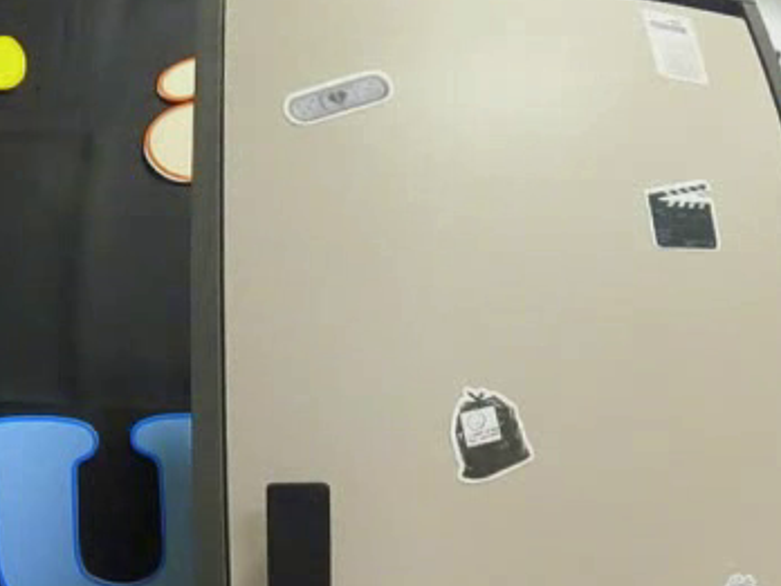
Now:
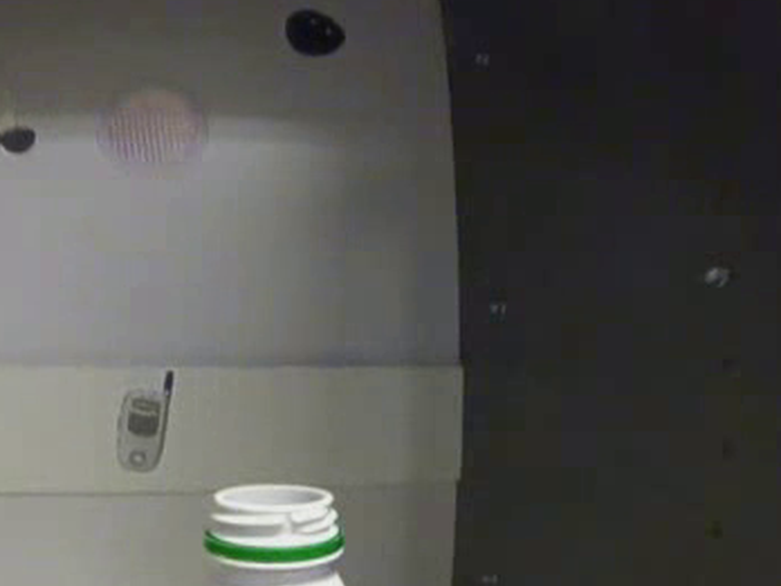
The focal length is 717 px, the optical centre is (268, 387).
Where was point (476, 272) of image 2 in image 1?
hidden
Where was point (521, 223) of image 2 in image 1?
hidden
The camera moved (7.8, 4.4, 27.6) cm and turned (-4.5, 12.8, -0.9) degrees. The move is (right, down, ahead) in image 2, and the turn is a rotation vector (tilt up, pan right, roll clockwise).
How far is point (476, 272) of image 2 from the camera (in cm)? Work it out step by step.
Same point in image 1: hidden, so can't triangulate
Depth by eye ≈ 37.2 cm
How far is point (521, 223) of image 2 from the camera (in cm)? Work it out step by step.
Same point in image 1: hidden, so can't triangulate
Depth by eye ≈ 32.5 cm
